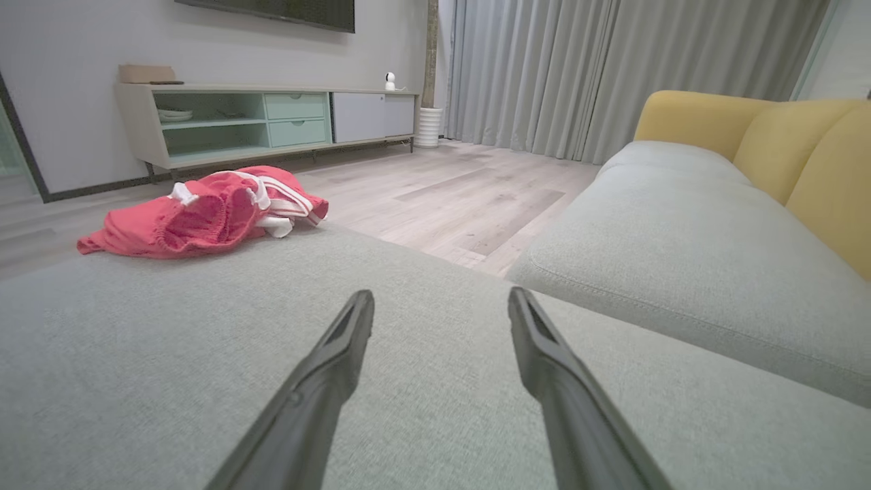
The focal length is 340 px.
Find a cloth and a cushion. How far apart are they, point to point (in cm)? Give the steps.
Cloth: pixel (222, 209), depth ≈ 40.5 cm
Cushion: pixel (672, 250), depth ≈ 52.3 cm
Difference across the image ≈ 63.6 cm
Depth difference = 52.3 - 40.5 = 11.8 cm
Total distance = √(difference across the image² + depth difference²) = √(63.6² + 11.8²) = 64.7 cm
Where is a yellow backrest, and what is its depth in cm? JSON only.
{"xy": [791, 124], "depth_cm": 127.8}
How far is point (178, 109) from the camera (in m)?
1.69
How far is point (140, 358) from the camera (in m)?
0.24
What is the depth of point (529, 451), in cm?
19.1
